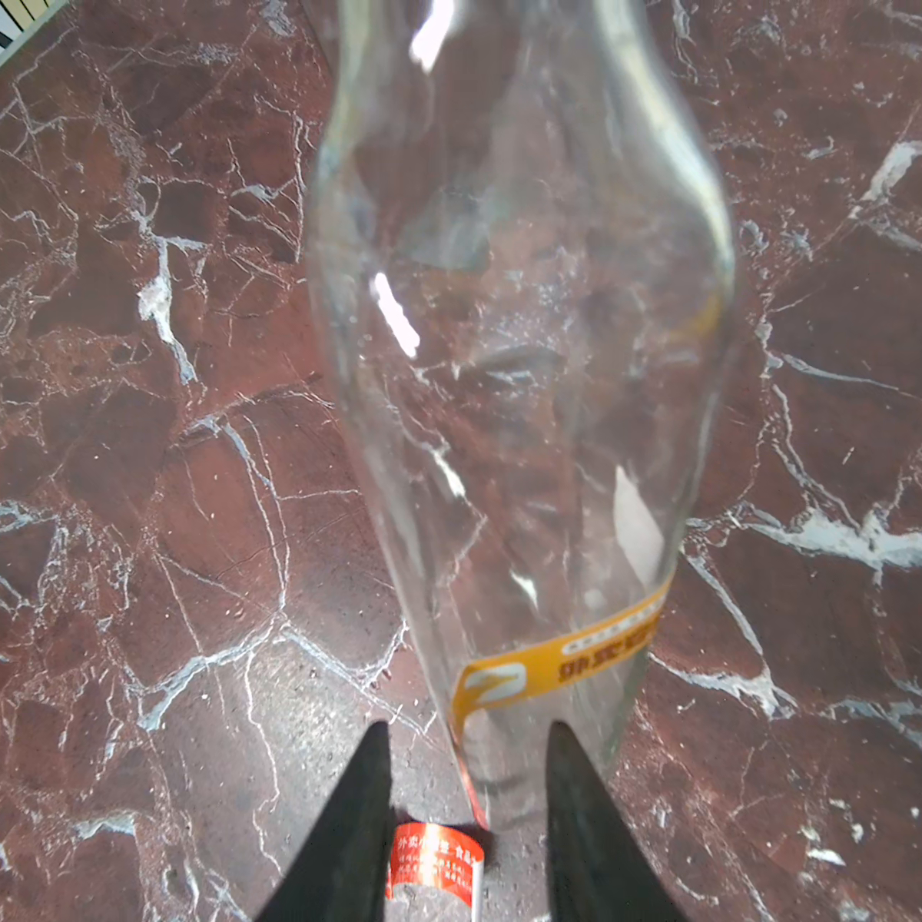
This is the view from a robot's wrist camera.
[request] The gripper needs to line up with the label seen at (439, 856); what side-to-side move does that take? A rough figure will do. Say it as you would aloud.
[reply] One centimetre to the left.
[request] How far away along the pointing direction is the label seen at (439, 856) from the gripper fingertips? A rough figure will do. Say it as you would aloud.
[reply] Six centimetres.
